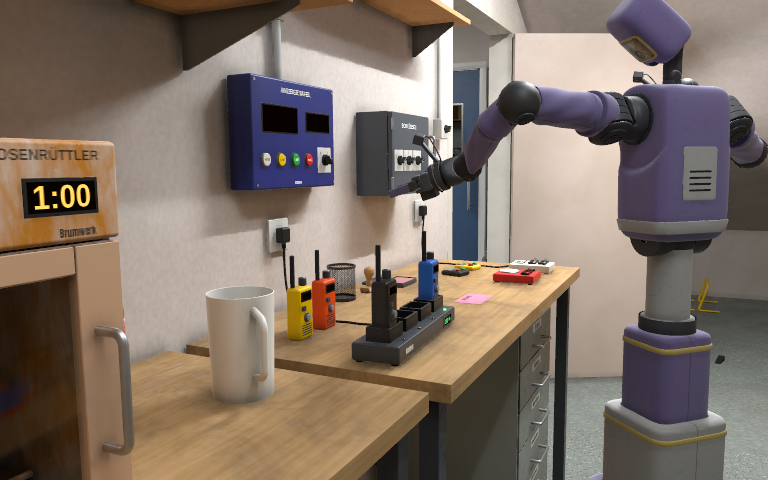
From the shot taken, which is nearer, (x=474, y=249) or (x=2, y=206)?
(x=2, y=206)

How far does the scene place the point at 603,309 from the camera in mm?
3723

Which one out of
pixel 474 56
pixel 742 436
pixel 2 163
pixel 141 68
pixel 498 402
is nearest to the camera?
pixel 2 163

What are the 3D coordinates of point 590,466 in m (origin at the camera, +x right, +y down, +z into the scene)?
(0.875, 0.960, 2.675)

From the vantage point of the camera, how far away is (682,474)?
1.351 m

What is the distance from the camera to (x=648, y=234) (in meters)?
1.339

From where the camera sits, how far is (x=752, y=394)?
11.446ft

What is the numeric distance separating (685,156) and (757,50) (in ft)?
9.613

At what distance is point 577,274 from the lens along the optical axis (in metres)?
2.250

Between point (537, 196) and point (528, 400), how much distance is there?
1.842 meters

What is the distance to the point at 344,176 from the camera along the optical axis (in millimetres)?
1926

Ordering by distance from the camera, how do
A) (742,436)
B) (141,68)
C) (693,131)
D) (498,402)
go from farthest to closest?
1. (742,436)
2. (498,402)
3. (693,131)
4. (141,68)

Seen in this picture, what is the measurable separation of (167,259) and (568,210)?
280.4cm

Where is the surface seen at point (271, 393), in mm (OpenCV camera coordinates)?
(-185, 253, 1039)

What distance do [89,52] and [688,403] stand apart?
1.388 metres

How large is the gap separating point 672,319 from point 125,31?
1.258 metres

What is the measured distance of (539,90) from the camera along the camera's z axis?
120.7cm

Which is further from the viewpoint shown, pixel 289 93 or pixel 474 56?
pixel 474 56

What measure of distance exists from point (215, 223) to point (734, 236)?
5.809 meters

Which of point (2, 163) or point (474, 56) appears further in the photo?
point (474, 56)

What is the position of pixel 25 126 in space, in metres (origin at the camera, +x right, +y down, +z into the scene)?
(-0.570, -0.180, 1.003)

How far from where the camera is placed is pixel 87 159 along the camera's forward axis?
0.604m

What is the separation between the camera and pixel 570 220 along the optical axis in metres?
3.650
